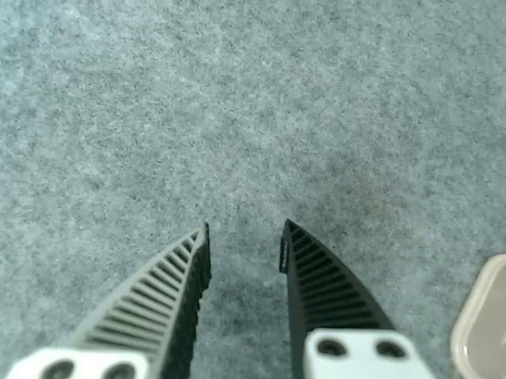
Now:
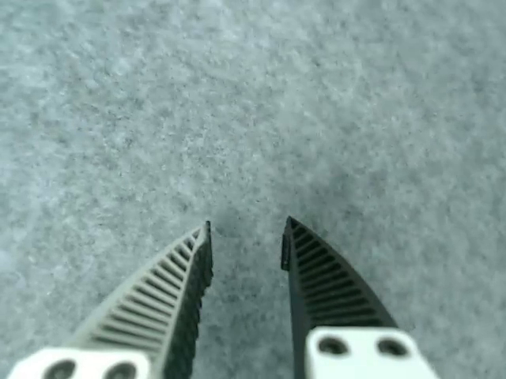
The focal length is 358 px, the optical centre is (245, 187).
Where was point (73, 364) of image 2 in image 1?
on the gripper
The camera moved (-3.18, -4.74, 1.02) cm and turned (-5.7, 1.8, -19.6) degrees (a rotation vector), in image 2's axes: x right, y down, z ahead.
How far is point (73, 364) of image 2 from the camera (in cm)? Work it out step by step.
In image 1: it moves with the camera, so can't triangulate
Estimated depth ≈ 7.2 cm
